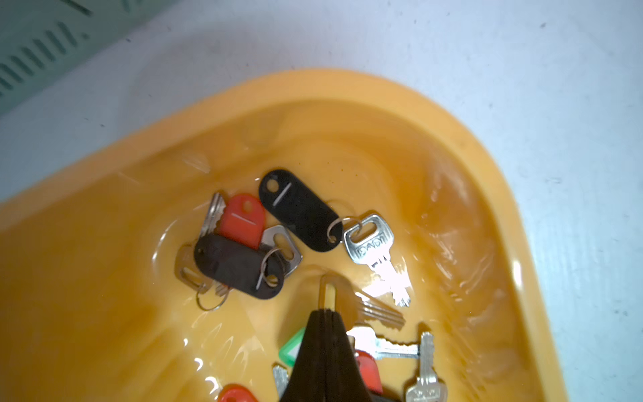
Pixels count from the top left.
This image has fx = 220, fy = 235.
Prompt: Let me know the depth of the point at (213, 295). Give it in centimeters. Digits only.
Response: 12.7

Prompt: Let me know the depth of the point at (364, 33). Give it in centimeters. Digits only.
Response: 10.3

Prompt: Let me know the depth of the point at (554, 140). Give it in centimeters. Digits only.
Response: 10.8

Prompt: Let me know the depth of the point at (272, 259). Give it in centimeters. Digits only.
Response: 11.3

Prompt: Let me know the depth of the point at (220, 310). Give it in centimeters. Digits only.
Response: 12.8

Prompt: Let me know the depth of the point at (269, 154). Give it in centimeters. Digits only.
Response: 11.1

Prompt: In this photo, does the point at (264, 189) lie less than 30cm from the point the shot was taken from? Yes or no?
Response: Yes

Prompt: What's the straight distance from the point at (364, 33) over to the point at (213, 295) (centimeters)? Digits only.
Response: 14.8

